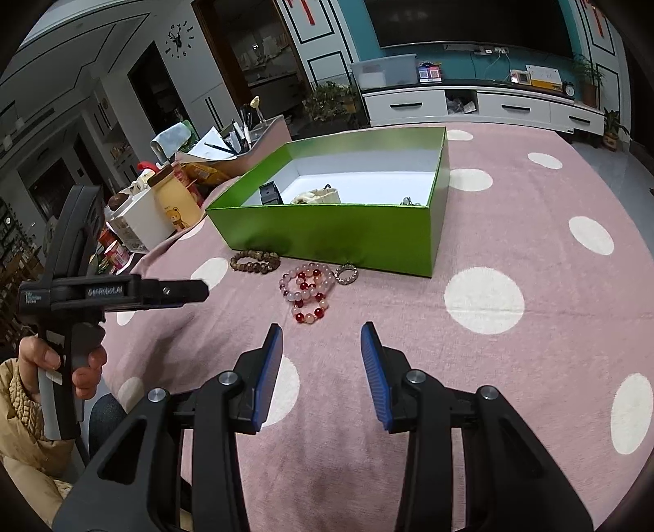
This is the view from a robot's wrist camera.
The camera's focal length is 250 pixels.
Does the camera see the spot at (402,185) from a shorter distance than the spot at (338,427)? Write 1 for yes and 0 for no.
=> 0
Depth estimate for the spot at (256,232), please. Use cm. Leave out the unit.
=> 28.1
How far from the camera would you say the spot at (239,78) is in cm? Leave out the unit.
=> 210.6
